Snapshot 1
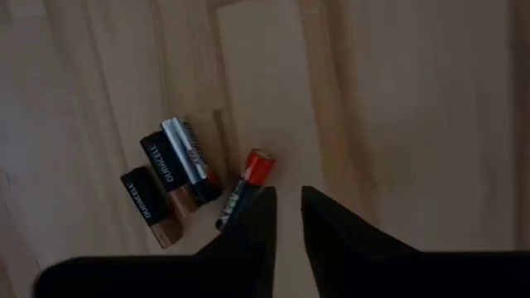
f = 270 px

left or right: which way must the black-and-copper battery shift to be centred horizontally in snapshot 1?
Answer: right
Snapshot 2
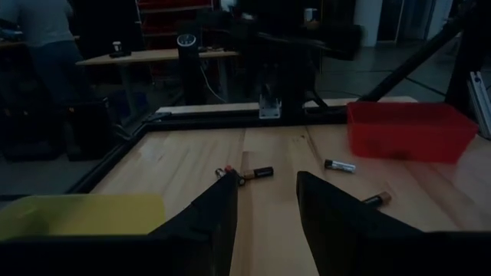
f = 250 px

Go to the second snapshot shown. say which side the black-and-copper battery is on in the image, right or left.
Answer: right
